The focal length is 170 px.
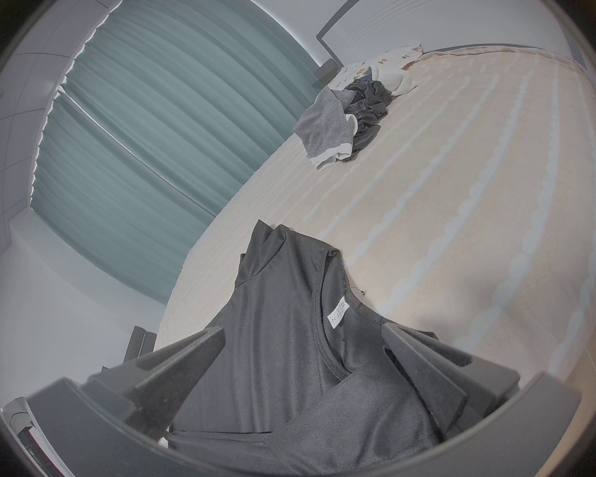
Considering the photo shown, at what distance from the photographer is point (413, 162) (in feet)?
0.741

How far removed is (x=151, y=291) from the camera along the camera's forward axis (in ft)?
6.066

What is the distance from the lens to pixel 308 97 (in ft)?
4.393

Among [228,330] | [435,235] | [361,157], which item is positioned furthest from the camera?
[361,157]

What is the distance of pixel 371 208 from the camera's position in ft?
0.782

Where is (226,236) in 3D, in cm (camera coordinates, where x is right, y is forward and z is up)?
(-31.0, 71.4, 1.0)

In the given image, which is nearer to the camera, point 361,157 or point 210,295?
point 361,157

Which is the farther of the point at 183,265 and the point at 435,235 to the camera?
the point at 183,265

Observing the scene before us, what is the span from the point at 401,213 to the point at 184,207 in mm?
1805

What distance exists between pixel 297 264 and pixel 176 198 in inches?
66.66

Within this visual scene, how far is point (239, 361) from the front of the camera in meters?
0.229

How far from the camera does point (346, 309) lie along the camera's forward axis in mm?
161

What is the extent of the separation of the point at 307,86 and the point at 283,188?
4.817 ft

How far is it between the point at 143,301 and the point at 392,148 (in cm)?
288.4

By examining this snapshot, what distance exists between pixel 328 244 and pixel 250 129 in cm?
149.6

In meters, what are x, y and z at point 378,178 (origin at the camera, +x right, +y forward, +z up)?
(0.134, 0.263, 0.100)

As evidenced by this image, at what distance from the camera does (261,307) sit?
27.5 cm

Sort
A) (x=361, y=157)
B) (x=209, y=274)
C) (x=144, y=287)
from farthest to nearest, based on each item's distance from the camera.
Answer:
(x=144, y=287) → (x=209, y=274) → (x=361, y=157)

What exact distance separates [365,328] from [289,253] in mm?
175

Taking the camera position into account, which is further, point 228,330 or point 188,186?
point 188,186

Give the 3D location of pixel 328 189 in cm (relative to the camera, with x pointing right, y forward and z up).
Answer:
(6.4, 35.1, 10.3)

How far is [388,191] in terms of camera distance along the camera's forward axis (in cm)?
23.2

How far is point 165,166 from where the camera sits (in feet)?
4.056
